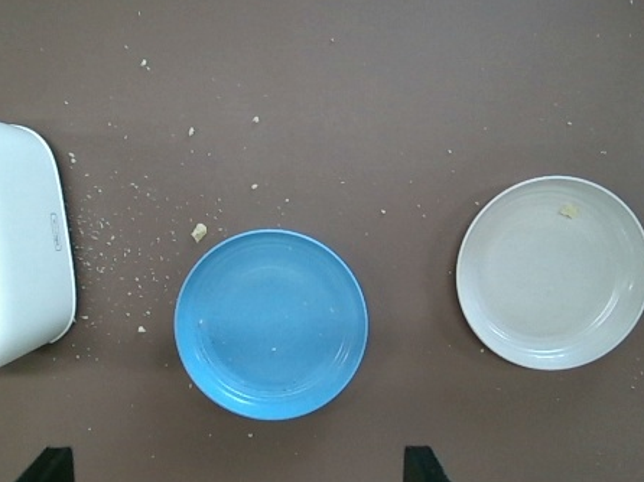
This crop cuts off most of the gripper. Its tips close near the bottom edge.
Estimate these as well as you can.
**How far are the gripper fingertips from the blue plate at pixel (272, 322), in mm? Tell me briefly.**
Around 425 millimetres to the blue plate.

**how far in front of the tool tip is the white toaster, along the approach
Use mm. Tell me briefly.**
Still 306 millimetres.

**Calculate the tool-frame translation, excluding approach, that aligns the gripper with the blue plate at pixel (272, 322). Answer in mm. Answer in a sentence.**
To center the blue plate at pixel (272, 322) on the tool axis, the gripper moves 6 millimetres to the right and 54 millimetres down.

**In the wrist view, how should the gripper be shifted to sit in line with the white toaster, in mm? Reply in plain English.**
210 millimetres to the left and 45 millimetres up to line up with the white toaster.

